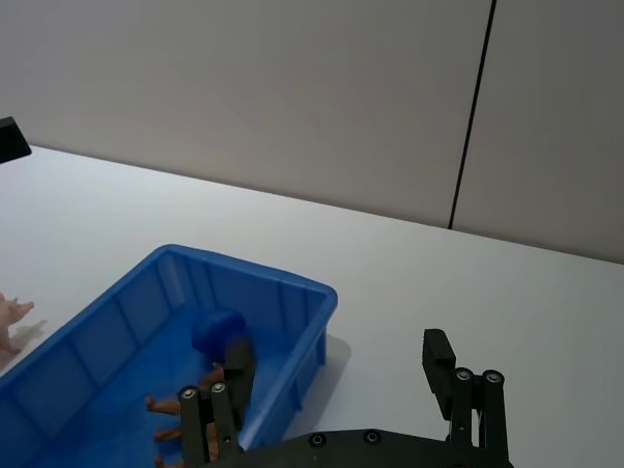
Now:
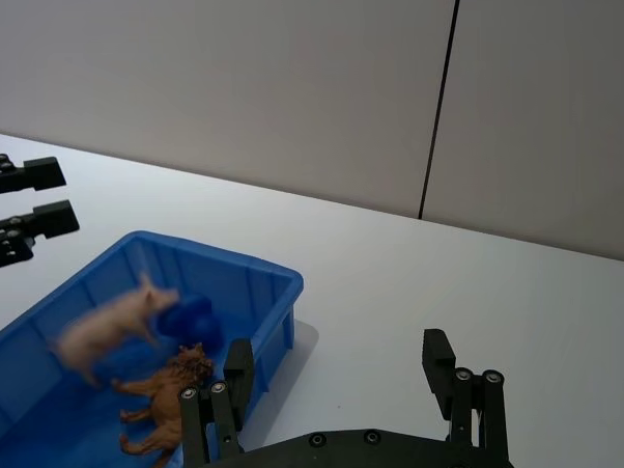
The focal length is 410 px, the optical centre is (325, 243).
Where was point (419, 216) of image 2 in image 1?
[449, 226]
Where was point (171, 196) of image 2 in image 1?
[198, 208]
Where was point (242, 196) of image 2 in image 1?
[268, 207]
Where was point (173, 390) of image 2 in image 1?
hidden
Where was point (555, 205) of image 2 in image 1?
[594, 215]
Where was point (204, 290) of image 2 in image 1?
[235, 304]
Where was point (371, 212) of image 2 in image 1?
[400, 222]
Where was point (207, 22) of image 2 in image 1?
[235, 35]
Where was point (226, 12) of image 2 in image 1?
[254, 25]
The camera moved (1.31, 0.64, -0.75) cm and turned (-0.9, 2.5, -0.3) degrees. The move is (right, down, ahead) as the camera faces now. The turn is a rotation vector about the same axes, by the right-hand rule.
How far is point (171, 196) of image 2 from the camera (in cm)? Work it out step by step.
Same point in image 1: (198, 208)
Lens distortion: small
Without the rotation = (198, 208) rotated by (0.9, -2.5, 0.3) degrees = (178, 200)
Disparity in x = 178 − 171 = 7 px, too small to triangulate
Depth by eye ≈ 57.3 cm
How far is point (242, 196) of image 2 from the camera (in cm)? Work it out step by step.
Same point in image 1: (268, 207)
Lens distortion: small
Without the rotation = (268, 207) rotated by (0.9, -2.5, 0.3) degrees = (250, 200)
Disparity in x = 250 − 242 = 8 px, too small to triangulate
Depth by eye ≈ 57.1 cm
